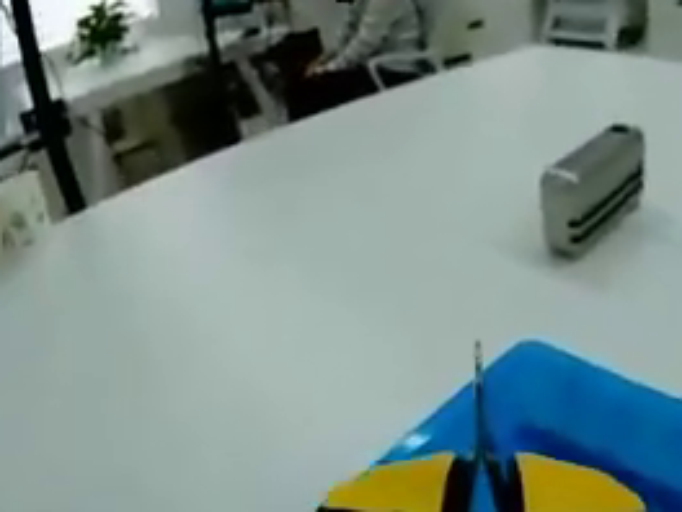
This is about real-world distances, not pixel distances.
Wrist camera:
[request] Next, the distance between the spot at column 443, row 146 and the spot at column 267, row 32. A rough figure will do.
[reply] 71 inches
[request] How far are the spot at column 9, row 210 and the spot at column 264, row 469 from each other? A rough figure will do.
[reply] 19 inches
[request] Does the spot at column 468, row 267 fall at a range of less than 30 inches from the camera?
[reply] Yes
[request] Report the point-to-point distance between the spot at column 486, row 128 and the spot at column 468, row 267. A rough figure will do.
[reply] 12 inches
